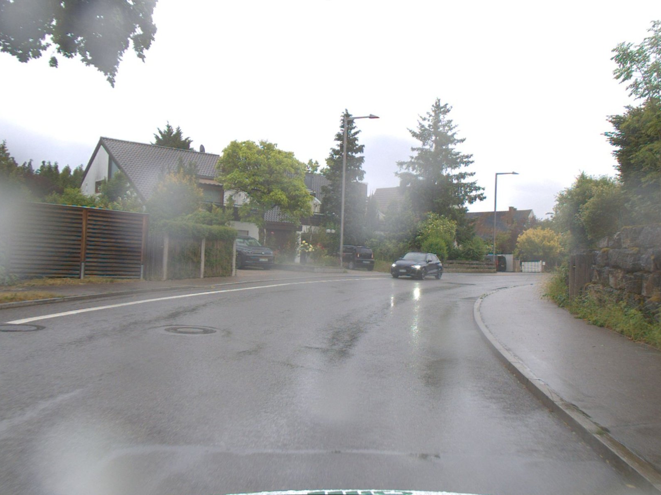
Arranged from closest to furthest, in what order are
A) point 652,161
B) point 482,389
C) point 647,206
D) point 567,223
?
1. point 482,389
2. point 652,161
3. point 647,206
4. point 567,223

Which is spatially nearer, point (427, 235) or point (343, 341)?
point (343, 341)

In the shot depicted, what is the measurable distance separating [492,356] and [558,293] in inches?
385

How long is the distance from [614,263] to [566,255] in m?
12.8

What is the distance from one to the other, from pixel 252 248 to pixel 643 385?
27.3 metres

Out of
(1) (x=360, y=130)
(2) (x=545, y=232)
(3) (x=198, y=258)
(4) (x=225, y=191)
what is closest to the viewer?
(3) (x=198, y=258)

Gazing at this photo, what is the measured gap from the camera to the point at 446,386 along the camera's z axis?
7.35m

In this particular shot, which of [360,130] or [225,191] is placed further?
[360,130]

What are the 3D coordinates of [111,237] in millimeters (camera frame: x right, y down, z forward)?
(-6757, -294, 20545)

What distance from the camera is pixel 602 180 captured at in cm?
1963

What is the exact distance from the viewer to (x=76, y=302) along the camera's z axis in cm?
1414

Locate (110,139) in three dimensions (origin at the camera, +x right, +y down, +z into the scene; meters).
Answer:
(-14.61, -6.84, 44.14)

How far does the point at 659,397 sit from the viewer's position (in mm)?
6539

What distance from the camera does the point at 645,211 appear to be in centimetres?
1305

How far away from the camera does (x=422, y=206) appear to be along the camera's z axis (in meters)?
61.8

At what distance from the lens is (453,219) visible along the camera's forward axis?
56.3 meters

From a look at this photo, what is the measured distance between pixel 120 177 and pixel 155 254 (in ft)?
46.9

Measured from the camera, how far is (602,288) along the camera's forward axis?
47.5 ft

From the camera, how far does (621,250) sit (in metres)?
13.5

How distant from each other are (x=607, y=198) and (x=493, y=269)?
3954 centimetres

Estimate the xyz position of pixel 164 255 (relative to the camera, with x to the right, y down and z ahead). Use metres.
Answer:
(-5.67, 0.24, 22.74)

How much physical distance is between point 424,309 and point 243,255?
17.9 m

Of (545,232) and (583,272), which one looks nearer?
(583,272)
